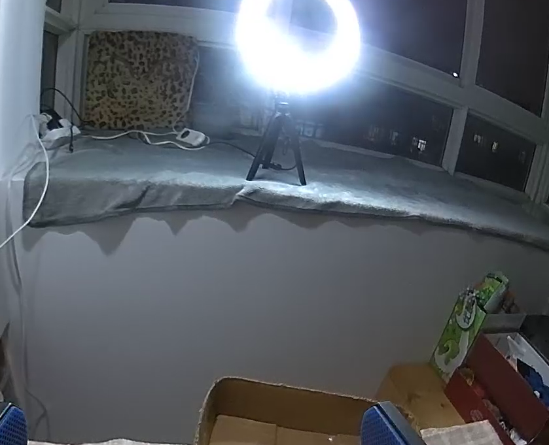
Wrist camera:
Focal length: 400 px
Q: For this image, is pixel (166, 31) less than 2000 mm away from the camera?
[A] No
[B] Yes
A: [B]
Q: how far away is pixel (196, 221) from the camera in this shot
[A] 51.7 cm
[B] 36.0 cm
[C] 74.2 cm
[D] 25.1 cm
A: [C]
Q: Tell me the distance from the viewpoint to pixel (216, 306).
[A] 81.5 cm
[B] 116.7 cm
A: [A]
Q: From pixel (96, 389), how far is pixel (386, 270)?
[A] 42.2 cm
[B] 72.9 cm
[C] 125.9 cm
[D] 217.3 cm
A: [B]
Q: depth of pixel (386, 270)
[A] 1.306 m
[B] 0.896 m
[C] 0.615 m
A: [B]
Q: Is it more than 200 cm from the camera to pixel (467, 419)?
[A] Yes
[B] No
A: [B]
